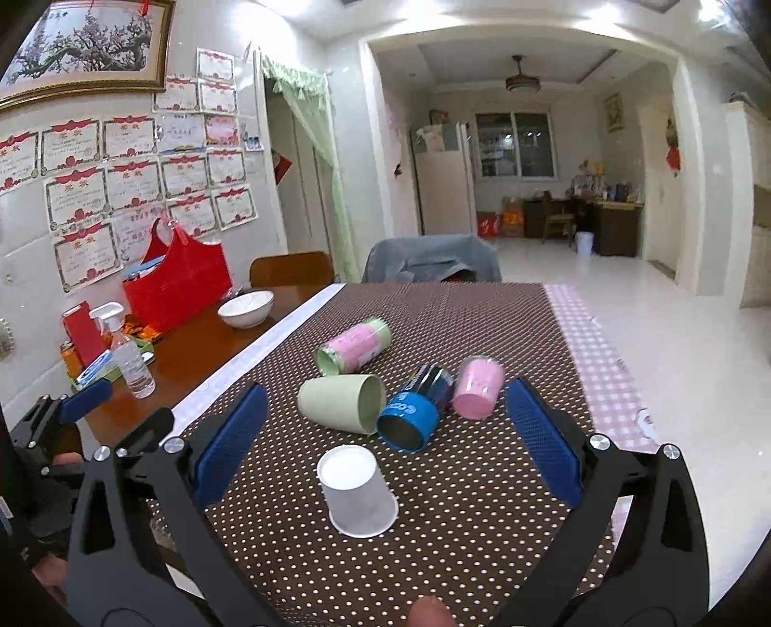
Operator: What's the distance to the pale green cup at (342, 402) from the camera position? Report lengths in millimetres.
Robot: 338 millimetres
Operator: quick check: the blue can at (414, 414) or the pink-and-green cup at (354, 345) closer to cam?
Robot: the blue can
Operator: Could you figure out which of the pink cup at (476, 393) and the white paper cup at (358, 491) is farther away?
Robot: the pink cup
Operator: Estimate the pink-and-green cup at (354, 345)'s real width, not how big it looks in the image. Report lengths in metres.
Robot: 0.066 metres
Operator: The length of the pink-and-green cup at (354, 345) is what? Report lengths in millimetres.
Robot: 145 millimetres
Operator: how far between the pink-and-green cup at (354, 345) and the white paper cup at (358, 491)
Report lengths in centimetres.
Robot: 29.0 centimetres
